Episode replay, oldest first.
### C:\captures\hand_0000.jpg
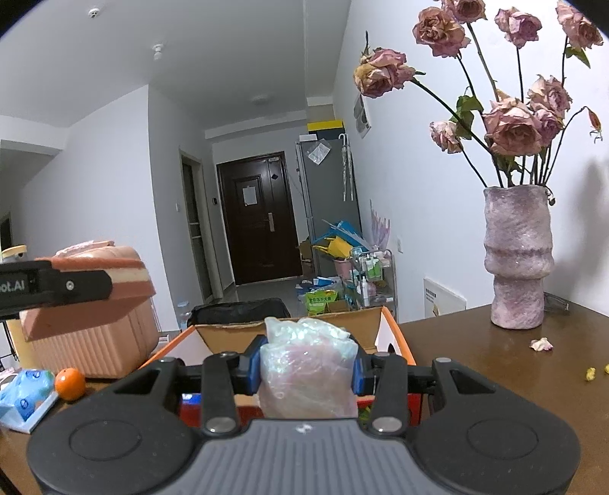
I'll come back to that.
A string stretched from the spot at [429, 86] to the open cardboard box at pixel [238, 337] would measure 1.140 meters.
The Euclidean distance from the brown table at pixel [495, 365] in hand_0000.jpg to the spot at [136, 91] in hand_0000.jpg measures 3.468 meters.
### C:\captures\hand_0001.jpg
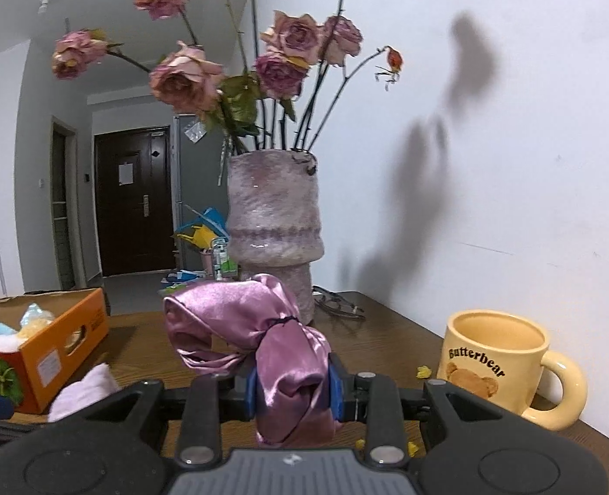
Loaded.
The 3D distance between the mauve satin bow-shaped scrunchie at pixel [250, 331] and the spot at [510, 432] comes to 0.114 meters.
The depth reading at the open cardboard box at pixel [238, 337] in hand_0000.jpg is 0.465 meters.
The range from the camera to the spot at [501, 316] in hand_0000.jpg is 0.403 meters.
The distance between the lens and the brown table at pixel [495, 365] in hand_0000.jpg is 0.312 meters.
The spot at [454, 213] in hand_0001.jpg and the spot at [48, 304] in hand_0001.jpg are 0.607 meters apart.
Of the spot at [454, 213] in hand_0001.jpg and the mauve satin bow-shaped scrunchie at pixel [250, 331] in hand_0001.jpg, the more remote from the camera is the spot at [454, 213] in hand_0001.jpg.
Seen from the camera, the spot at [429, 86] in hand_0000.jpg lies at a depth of 0.880 meters.
